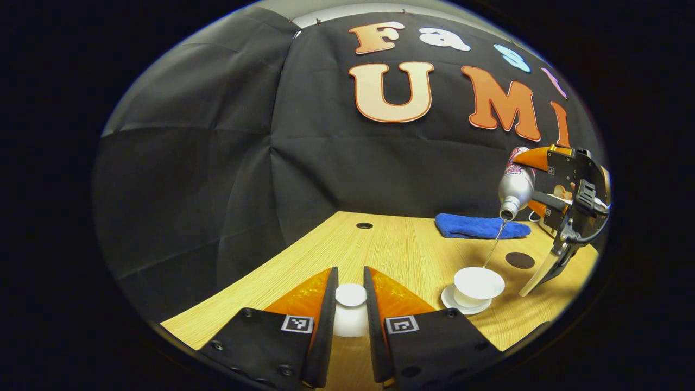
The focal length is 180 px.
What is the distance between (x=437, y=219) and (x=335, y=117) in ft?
1.954

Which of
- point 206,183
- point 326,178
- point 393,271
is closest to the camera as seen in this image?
point 393,271

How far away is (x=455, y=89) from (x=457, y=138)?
0.230m

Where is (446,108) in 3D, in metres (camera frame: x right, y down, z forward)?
(0.359, -0.378, 0.478)

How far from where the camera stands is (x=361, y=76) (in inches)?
20.92

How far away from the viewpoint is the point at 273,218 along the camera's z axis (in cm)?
69.1

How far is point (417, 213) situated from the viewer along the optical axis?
25.84 inches

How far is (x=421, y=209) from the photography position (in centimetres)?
64.6

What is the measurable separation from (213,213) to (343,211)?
0.502 metres

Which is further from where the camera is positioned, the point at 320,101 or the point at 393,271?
the point at 320,101

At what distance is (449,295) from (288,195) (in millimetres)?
682

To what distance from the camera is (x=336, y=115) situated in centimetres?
60.3

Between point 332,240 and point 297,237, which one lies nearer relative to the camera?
point 332,240

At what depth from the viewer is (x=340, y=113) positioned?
598 millimetres

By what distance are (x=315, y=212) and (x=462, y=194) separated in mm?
613

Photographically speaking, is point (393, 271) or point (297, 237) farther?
point (297, 237)

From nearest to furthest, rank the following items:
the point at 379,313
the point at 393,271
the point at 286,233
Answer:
1. the point at 379,313
2. the point at 393,271
3. the point at 286,233

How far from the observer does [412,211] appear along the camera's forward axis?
25.97 inches

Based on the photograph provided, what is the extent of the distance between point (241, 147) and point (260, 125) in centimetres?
14.2

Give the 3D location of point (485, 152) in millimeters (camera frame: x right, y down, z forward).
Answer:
(513, -198, 477)

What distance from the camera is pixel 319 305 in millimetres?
85

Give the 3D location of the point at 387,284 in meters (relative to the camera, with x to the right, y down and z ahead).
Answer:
(0.029, 0.071, 0.111)

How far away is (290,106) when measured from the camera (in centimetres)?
59.9
